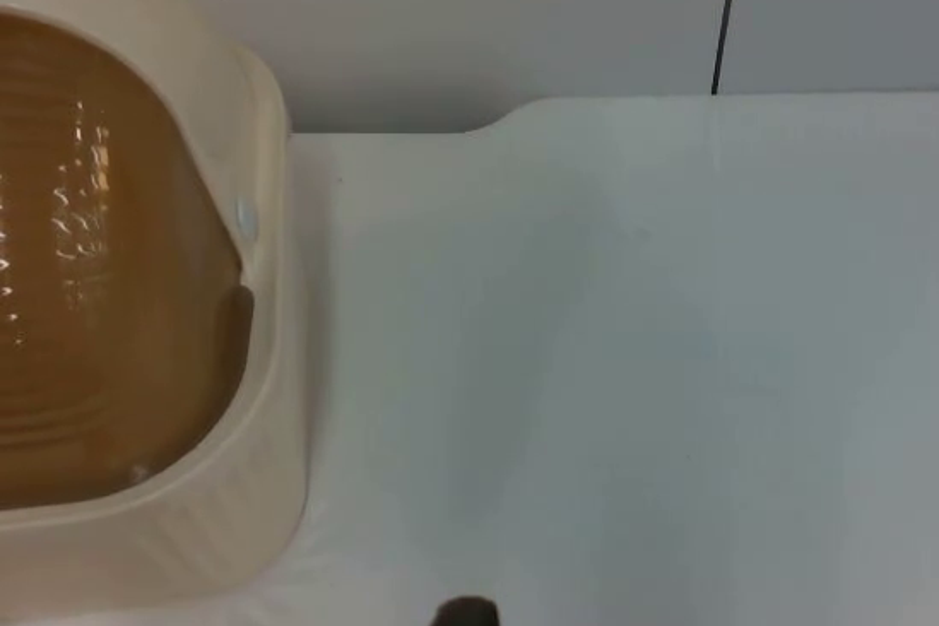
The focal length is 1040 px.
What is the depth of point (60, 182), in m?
0.357
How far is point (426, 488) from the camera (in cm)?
53.4
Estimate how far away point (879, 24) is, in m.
0.628
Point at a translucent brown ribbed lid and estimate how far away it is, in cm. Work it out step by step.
Position in the image: (124, 298)
Opposite edges: (125, 67), (125, 486)
Apparent size = 486 − 67 = 419 px
True size ≈ 15.0 cm
Distance = focal length × true size ÷ apparent size = 1040 × 15.0 ÷ 419 = 37.2 cm
